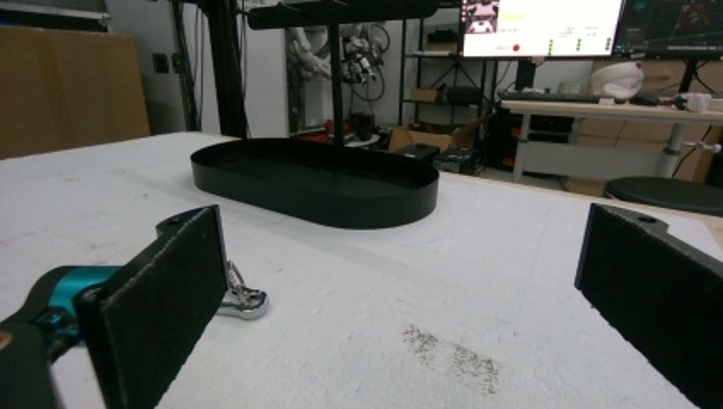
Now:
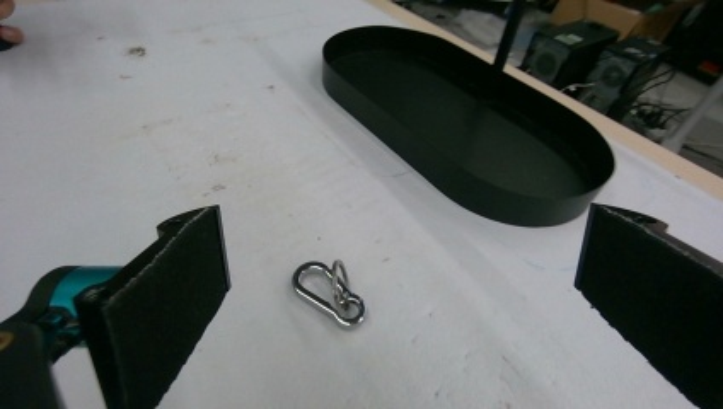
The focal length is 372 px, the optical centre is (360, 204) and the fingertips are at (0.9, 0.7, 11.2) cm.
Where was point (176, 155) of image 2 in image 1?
[44, 253]
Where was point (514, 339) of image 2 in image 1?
[403, 288]
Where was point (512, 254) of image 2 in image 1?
[386, 244]
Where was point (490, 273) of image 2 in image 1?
[372, 257]
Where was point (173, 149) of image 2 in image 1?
[39, 250]
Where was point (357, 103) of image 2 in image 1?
[230, 183]
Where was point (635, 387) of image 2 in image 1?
[503, 289]
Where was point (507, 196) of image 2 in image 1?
[368, 203]
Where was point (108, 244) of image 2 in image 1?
out of view
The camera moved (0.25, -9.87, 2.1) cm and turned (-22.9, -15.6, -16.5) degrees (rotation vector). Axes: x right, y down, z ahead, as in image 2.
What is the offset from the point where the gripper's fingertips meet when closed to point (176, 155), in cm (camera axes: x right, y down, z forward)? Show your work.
In image 1: (44, 253)
Lens distortion: small
Corrected for the turn = (44, 253) rotated by (22.9, 15.6, 16.5) degrees = (193, 36)
Disparity in y = 36 - 155 = -119 px
Pixels from centre = 36 - 204 = -168 px
Depth = (focal length · move down - pixels from centre · move ahead) / disparity = (372 · (-9.87) - (-168) · 2.1) / (-119) = (-3671.64 - (-352.8)) / (-119) = -3318.84 / (-119) = 27.9 cm
Right of the camera = (x - centre x) · depth / focal length = (176 - 360) · 27.9 / 372 = -13.8 cm
Down from the camera = (y - centre y) · depth / focal length = (155 - 204) · 27.9 / 372 = -3.7 cm
Offset = (right, down, depth) - fingertips = (-13.8, -3.7, 27.9) - (0.9, 0.7, 11.2) = (-14.7, -4.4, 16.7) cm
Between the fingers? no
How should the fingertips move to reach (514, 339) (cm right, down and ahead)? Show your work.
In image 1: (403, 288)
Lens distortion: small
Corrected for the turn = (403, 288) rotated by (22.9, 15.6, 16.5) degrees = (504, 164)
Disparity in y = 164 - 339 = -175 px
Pixels from centre = 164 - 204 = -40 px
Depth = (focal length · move down - pixels from centre · move ahead) / disparity = (372 · (-9.87) - (-40) · 2.1) / (-175) = (-3671.64 - (-84)) / (-175) = -3587.64 / (-175) = 20.5 cm
Right of the camera ≈ 8.5 cm
Down from the camera ≈ 7.6 cm
Offset = (right, down, depth) - fingertips = (8.5, 7.6, 20.5) - (0.9, 0.7, 11.2) = (7.6, 6.9, 9.3) cm
Between the fingers? no
